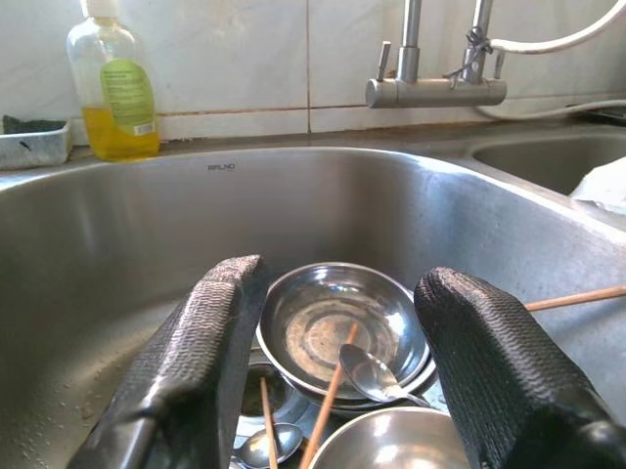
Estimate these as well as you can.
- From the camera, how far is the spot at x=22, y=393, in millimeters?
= 336
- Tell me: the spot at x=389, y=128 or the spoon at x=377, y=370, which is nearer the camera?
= spoon at x=377, y=370
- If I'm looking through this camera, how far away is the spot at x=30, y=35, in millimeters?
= 409
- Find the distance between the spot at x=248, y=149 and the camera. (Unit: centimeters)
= 46.7
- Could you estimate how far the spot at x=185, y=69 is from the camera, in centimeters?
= 46.2
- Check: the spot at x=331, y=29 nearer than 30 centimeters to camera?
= no
